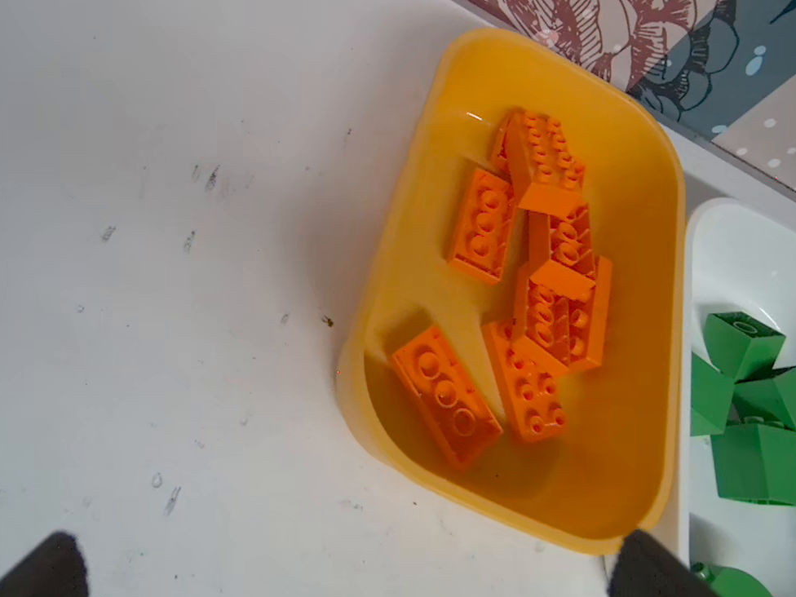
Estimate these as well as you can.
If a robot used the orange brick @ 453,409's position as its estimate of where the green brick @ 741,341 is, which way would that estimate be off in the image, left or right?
left

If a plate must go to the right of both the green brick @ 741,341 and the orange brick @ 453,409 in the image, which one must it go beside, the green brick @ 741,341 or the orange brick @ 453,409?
the green brick

